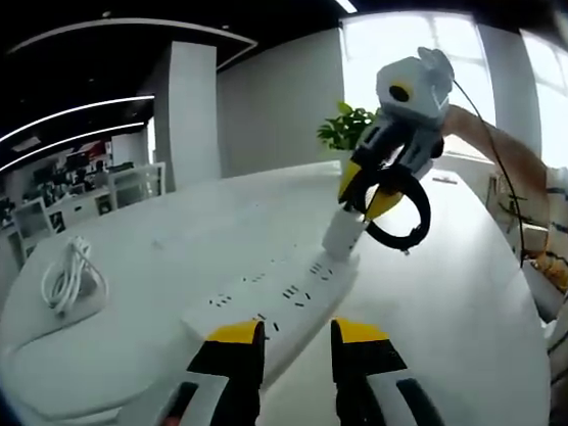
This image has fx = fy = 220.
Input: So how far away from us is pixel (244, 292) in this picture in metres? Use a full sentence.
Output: Pixel (244, 292) is at a depth of 0.18 metres.
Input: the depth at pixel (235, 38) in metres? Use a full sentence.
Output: In camera coordinates, pixel (235, 38) has a depth of 2.22 metres.
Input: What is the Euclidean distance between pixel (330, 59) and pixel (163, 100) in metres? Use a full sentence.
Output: The real-world distance between pixel (330, 59) and pixel (163, 100) is approximately 2.16 metres.
